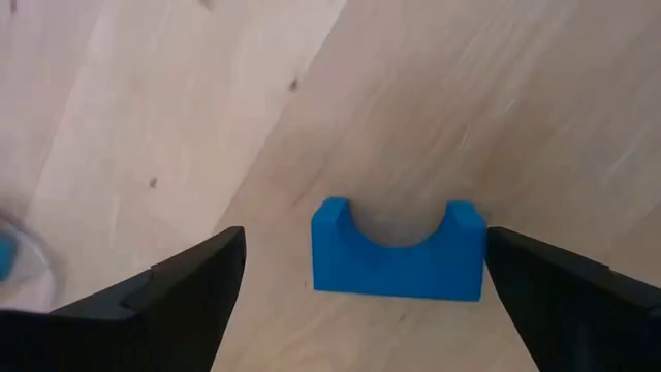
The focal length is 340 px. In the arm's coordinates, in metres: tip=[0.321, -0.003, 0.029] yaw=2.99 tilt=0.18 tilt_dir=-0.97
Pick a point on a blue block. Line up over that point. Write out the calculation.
Blue block: pixel (435, 269)
Going straight down, the gripper lands at: (367, 214)
Error right in the picture ≈ 0.025 m
Error up in the picture ≈ -0.010 m
Picture right, in the arm's axes = (cos(yaw), sin(yaw)) = (cos(2.99), sin(2.99)) = (-0.989, 0.151)
Picture up, in the arm's axes = (-sin(yaw), cos(yaw)) = (-0.151, -0.989)
Move = error right × picture right + error up × picture up = 0.025 × (-0.989, 0.151) + (-0.010) × (-0.151, -0.989) = (-0.023, 0.014) m
New position = tip + move = (0.321, -0.003) + (-0.023, 0.014) = (0.298, 0.011) m
Length of the move = √((-0.023)² + 0.014²) = 0.027 m
Lined up already (within 0.02 m)? 0.027 ≥ 0.02, so no
